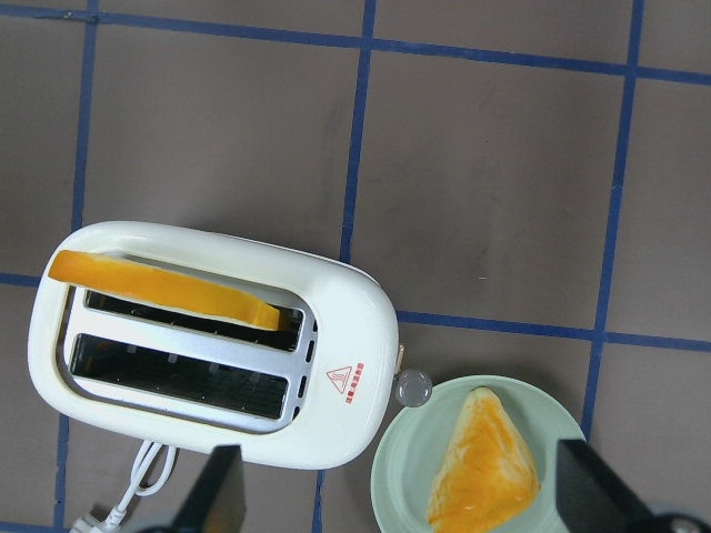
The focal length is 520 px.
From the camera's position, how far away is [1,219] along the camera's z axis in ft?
1.54

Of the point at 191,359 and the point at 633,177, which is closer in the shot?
the point at 191,359

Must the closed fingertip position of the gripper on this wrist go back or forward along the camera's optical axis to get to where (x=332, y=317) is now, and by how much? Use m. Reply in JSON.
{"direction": "forward", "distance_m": 0.150}

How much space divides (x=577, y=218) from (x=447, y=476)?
257mm

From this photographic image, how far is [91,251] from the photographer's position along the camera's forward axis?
30.8cm

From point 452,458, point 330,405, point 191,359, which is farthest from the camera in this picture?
point 452,458

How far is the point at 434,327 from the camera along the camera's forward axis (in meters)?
0.48

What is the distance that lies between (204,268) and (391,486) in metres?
0.29

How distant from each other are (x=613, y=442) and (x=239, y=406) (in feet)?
1.18

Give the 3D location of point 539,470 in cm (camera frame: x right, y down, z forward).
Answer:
(16.9, 19.0, 48.0)

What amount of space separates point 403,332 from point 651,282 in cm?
23.1

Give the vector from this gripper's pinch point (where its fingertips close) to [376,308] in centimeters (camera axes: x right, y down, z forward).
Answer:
(-0.1, -3.2, 15.4)

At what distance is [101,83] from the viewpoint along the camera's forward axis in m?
0.46

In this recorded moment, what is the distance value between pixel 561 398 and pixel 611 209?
7.06 inches

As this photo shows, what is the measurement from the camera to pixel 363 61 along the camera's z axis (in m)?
0.46

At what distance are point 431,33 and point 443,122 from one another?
0.08 m

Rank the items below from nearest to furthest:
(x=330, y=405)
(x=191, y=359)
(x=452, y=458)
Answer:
(x=330, y=405)
(x=191, y=359)
(x=452, y=458)

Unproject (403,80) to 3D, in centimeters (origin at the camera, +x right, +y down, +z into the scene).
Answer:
(4.1, -16.6, 46.1)

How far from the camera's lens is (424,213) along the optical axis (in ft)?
1.54

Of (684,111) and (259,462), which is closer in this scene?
(259,462)

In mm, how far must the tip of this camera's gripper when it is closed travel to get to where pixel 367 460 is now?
347

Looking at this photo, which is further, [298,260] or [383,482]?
[383,482]

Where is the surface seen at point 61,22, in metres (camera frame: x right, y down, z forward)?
(-0.264, -0.218, 0.458)

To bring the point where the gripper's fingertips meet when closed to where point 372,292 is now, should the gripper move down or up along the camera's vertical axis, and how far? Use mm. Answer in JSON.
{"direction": "up", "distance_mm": 42}

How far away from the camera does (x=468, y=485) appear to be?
436 mm

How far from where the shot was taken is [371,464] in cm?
48.4

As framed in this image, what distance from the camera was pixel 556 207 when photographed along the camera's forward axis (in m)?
0.47
